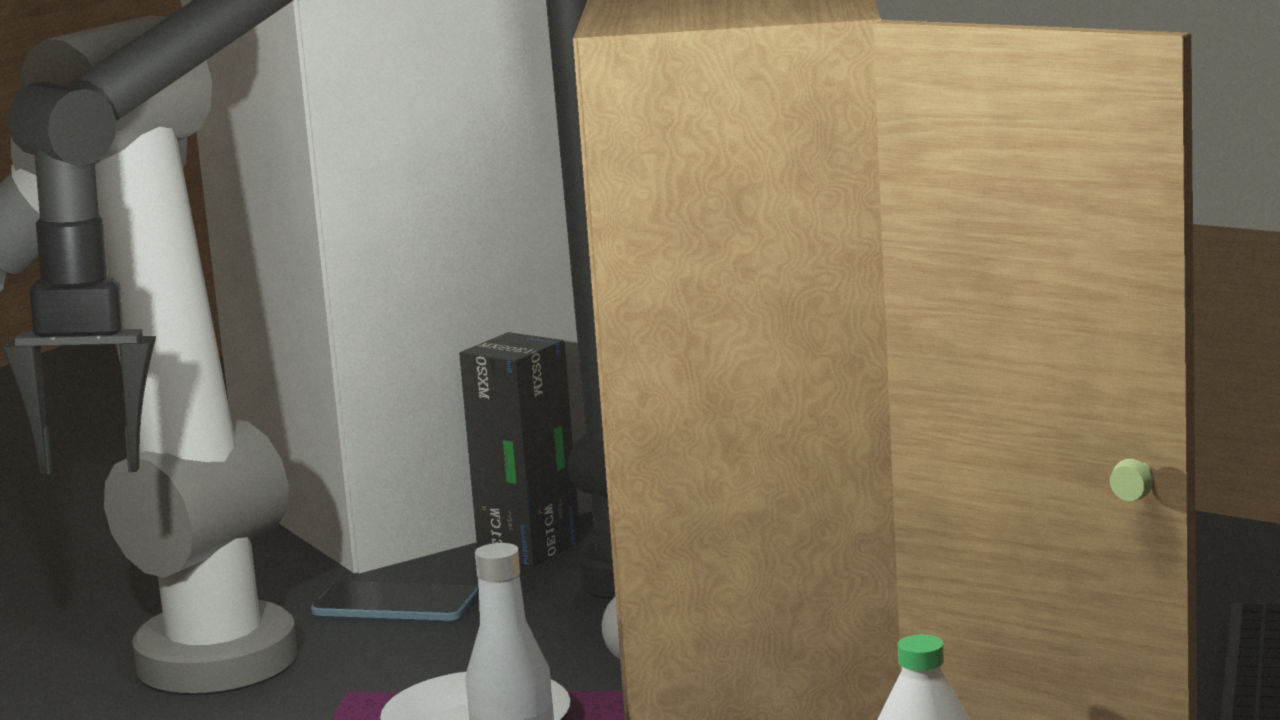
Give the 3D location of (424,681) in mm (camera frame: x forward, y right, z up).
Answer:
(2148, -177, -264)

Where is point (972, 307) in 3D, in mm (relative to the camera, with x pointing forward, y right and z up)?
(1761, 224, 35)

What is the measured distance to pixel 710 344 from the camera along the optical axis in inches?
71.80

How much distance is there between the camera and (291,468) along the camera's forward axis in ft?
8.335

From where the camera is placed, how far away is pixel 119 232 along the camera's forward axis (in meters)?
2.131

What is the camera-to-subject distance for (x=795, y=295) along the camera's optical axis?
181.1 centimetres

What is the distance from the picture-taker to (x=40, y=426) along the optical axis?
197.0cm

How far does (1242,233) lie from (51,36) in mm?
3026

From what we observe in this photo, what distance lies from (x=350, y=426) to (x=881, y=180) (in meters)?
0.793

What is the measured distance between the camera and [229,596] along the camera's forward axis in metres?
2.212

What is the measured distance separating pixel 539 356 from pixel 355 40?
33.3 centimetres

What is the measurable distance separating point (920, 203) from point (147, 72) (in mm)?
591

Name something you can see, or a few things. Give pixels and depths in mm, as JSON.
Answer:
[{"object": "box", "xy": [520, 444], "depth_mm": 2406}, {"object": "bottle", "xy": [505, 646], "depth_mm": 1822}]

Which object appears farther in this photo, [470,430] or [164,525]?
[470,430]

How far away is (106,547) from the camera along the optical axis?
2.569 metres

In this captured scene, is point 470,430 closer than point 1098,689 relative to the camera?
No

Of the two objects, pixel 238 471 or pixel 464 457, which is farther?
pixel 464 457

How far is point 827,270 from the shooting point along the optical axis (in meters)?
1.805
